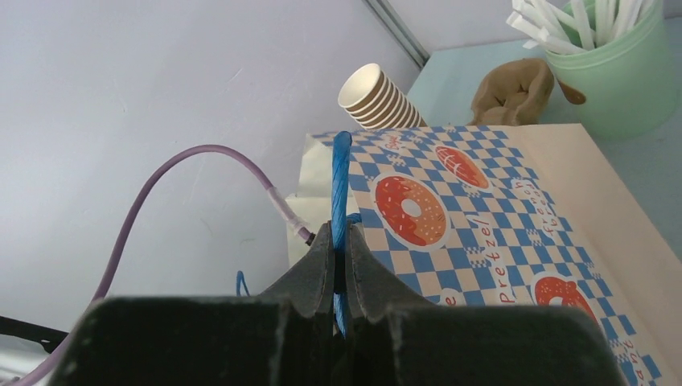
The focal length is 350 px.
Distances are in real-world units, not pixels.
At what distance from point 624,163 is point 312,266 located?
491 millimetres

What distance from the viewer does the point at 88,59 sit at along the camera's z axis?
1.814ft

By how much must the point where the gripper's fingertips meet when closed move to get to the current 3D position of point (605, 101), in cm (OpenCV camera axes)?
(31.2, -12.5, 25.6)

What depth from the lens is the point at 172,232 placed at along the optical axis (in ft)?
2.237

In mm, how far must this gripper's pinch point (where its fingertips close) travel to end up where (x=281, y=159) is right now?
638

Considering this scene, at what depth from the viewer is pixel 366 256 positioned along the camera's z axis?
10.5cm

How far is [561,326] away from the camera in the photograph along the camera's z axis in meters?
0.032

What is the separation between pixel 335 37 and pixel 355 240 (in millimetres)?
740

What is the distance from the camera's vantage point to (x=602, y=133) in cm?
45.1

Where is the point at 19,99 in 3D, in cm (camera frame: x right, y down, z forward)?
(-49.3, -14.3, 52.2)

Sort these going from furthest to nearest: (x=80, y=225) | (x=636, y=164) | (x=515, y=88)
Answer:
(x=80, y=225) → (x=515, y=88) → (x=636, y=164)

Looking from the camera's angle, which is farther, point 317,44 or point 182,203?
point 317,44

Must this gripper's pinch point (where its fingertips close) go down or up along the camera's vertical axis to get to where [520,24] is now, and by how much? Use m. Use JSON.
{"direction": "up", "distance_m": 0.210}

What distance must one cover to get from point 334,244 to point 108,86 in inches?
24.90

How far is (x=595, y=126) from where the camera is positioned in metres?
0.447

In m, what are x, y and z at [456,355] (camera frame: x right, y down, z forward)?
(0.010, 0.014, 0.030)

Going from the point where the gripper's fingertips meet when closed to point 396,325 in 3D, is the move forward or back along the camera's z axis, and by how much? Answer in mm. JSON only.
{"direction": "back", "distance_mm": 117}

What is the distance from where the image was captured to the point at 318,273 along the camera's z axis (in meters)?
0.092

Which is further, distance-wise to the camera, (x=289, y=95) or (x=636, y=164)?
(x=289, y=95)

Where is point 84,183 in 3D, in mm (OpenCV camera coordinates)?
(-445, -16, 588)

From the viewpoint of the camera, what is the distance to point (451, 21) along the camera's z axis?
2.377 feet

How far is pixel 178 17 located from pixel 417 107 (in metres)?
0.502

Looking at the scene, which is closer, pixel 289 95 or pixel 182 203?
pixel 182 203

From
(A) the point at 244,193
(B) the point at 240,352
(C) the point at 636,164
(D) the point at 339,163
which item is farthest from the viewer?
(A) the point at 244,193

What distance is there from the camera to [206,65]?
0.645m

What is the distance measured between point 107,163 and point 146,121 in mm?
99

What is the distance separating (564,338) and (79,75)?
0.714 meters
